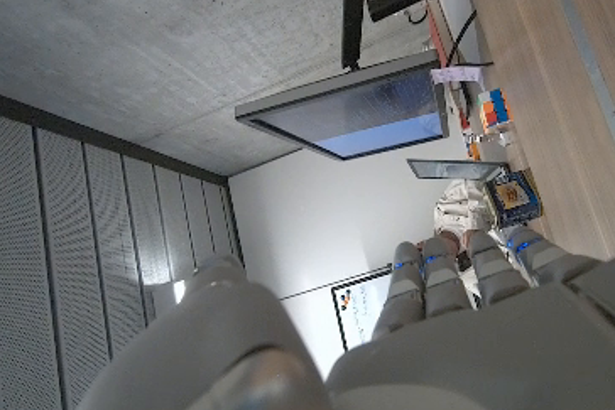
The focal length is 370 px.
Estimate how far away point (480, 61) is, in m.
0.790
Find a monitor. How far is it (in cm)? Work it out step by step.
Location: (364, 113)
Edges: (274, 134), (443, 92)
Span in pixels = √((443 − 274)² + (134 − 92)²) = 174 px
True span ≈ 35.4 cm
Depth = focal length × true span ÷ span in pixels = 370 × 35.4 ÷ 174 = 75.3 cm
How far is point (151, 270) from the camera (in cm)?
180.2
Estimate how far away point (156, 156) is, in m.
2.061
